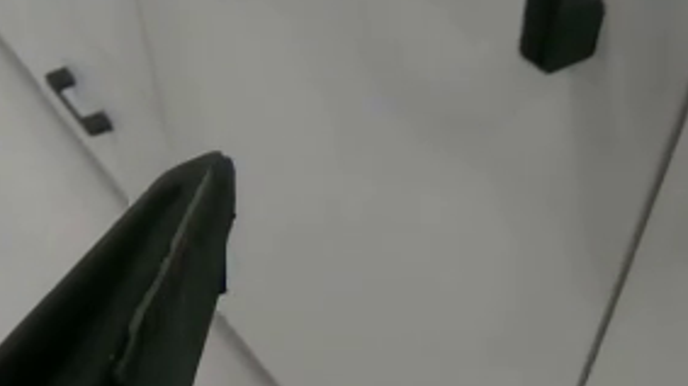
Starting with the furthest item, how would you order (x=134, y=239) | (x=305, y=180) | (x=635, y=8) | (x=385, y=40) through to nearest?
(x=305, y=180)
(x=385, y=40)
(x=635, y=8)
(x=134, y=239)

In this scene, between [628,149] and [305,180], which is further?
[305,180]

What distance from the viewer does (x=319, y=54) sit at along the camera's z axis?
32.4 centimetres

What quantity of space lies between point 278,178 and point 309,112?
2.86 inches

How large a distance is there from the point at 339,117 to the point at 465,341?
0.344 ft

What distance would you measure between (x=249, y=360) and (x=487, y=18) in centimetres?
48.0

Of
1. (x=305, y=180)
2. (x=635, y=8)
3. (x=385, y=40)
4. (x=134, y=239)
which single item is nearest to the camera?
(x=134, y=239)

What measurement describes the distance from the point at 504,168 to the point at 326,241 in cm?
15.8

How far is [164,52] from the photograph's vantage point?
48.6 centimetres

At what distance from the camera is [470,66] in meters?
0.24

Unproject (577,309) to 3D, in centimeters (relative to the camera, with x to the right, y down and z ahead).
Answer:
(7.5, 3.7, 24.5)

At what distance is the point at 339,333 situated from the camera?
0.43 metres

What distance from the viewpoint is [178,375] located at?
4.01 inches

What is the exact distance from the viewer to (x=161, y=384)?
0.10m

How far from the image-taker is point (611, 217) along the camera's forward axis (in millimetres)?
216

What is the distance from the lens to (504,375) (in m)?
0.30

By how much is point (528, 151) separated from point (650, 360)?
73mm

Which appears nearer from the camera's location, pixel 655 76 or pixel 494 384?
pixel 655 76

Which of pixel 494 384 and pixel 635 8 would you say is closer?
pixel 635 8

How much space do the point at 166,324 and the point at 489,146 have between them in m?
0.17

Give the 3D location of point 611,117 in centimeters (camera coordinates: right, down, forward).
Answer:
(7.1, -2.0, 20.3)

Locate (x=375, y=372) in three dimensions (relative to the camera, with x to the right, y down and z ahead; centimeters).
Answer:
(1.7, 9.3, 41.1)

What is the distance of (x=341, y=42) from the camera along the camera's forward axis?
0.30 m
